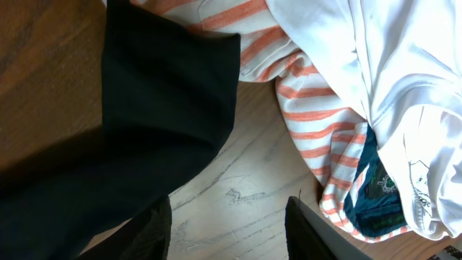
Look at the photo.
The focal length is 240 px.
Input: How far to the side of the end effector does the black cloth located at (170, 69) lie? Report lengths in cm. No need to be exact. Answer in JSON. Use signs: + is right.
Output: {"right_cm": -4}
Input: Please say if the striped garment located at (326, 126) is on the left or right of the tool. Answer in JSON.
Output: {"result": "right"}
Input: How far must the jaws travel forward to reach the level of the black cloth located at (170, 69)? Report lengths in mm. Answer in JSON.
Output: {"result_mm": 105}
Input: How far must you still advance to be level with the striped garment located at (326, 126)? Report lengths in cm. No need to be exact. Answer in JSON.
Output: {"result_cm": 12}
